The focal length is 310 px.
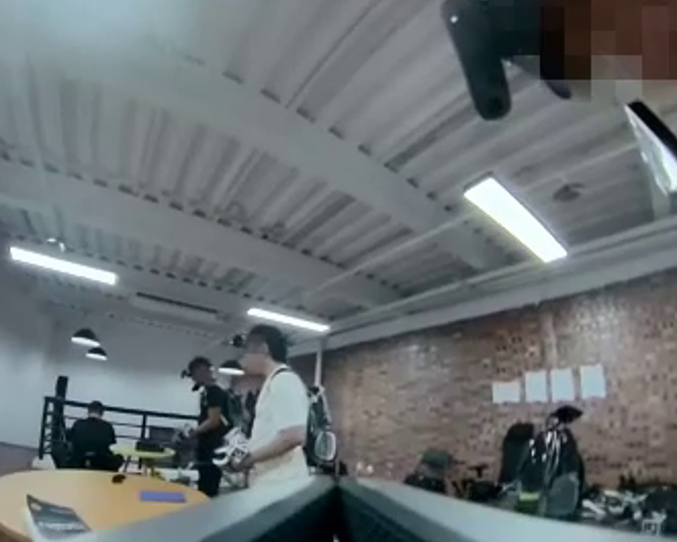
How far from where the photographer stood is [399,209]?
2079 mm

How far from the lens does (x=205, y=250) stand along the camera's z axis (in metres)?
2.608

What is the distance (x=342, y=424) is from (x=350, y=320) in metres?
1.582

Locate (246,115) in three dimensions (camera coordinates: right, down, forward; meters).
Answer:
(-0.460, -0.814, 1.506)

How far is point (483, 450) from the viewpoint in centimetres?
248.7

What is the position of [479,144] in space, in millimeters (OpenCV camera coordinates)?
(904, -841, 1889)

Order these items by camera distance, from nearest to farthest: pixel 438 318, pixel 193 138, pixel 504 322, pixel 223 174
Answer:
pixel 193 138 → pixel 223 174 → pixel 504 322 → pixel 438 318

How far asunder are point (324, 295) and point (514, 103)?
10.448ft

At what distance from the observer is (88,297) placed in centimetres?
373.3

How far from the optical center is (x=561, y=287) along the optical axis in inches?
98.72

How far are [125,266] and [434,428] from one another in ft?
14.015

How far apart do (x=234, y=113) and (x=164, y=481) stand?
74.08 inches

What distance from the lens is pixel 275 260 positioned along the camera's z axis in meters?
2.997

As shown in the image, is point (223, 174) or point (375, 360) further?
point (375, 360)

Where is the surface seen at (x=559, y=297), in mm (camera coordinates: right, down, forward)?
(2045, 177, 2519)

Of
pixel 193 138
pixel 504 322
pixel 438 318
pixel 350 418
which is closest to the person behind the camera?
pixel 193 138

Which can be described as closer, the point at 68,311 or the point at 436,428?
the point at 436,428

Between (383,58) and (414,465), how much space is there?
3.651 m

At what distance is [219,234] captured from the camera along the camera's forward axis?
273.0 cm

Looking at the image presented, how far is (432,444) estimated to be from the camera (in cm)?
293.0

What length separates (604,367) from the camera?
1.992 meters

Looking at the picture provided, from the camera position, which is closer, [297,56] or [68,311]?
[297,56]

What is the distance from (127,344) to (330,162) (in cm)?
410.4
